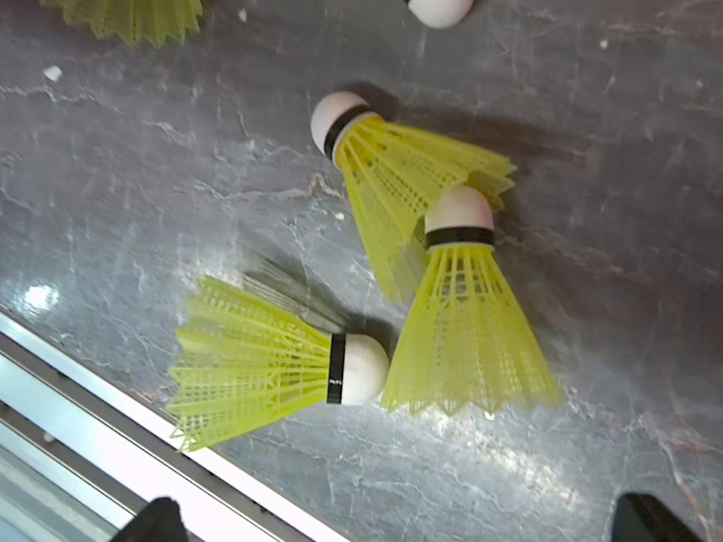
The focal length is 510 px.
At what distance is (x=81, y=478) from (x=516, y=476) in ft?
0.697

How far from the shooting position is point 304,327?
0.214m

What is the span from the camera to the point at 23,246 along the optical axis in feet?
0.888

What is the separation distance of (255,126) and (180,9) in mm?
54

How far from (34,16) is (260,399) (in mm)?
212

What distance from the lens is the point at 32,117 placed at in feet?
0.862

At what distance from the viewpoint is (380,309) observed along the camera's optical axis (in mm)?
227

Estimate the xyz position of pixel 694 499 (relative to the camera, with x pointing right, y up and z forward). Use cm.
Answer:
(13.3, -8.4, 20.0)

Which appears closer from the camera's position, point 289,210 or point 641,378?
point 641,378

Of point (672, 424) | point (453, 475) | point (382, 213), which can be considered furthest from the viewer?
point (453, 475)

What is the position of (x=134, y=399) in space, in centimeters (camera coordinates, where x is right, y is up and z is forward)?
(-10.9, -5.7, 26.2)

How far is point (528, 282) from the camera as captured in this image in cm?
20.9

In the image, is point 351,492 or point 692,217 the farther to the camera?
point 351,492

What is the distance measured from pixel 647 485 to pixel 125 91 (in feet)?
0.925

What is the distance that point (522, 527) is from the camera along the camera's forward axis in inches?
8.62

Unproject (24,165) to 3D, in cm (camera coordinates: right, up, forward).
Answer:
(-16.7, 5.0, 26.6)

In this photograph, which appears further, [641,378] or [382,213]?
[641,378]

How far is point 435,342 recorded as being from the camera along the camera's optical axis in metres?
0.174

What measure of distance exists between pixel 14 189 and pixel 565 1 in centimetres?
27.4

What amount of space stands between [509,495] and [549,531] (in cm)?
2.1

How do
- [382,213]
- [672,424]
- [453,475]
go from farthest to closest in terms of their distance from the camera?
[453,475] > [672,424] > [382,213]

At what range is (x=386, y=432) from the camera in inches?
9.08

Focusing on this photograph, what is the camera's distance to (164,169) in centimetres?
24.7
